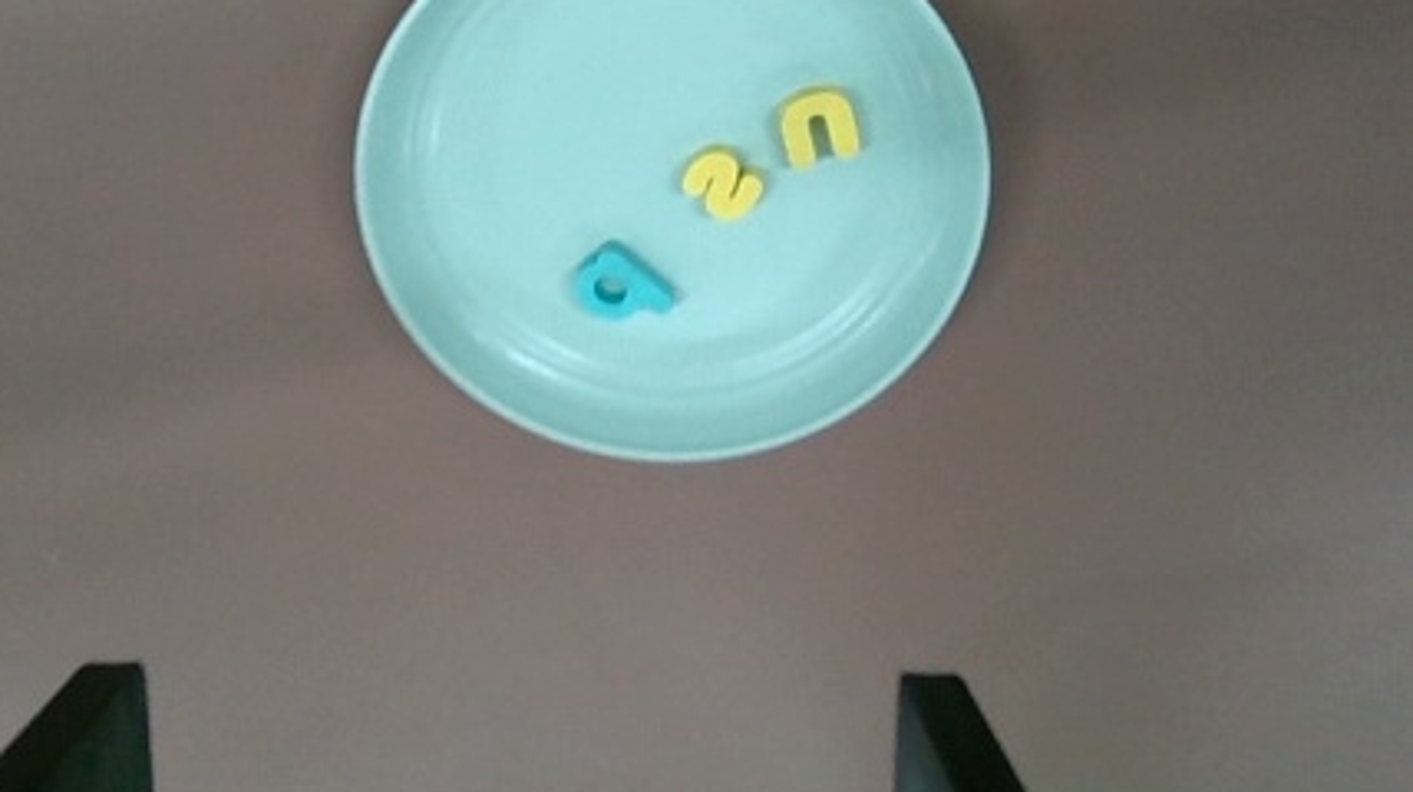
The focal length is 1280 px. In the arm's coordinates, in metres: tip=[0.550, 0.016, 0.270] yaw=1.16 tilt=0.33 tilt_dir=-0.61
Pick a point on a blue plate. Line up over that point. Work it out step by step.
Blue plate: pixel (622, 67)
Spot straight below the gripper: (631, 69)
Error right in the image ~ -0.003 m
Error up in the image ~ 0.001 m
Image right, in the arm's axes = (cos(yaw), sin(yaw)) = (cos(1.16), sin(1.16)) = (0.399, 0.917)
Image up, in the arm's axes = (-sin(yaw), cos(yaw)) = (-0.917, 0.399)
Move = error right * image right + error up * image up = -0.003 * (0.399, 0.917) + 0.001 * (-0.917, 0.399) = (-0.002, -0.002) m
Goal = tip + move = (0.550, 0.016) + (-0.002, -0.002) = (0.548, 0.014) m
Distance to move = sqrt((-0.002)**2 + (-0.002)**2) = 0.003 m
Already lined up (within 0.02 m)? 0.003 < 0.02, so yes
